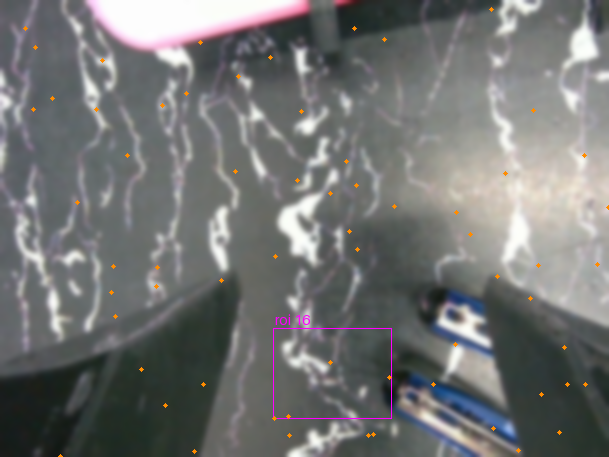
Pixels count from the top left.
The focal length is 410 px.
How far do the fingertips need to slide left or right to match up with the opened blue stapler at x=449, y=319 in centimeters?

Right by 4.6 centimetres.

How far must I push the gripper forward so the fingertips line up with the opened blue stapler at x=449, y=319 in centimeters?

Around 1.8 centimetres.

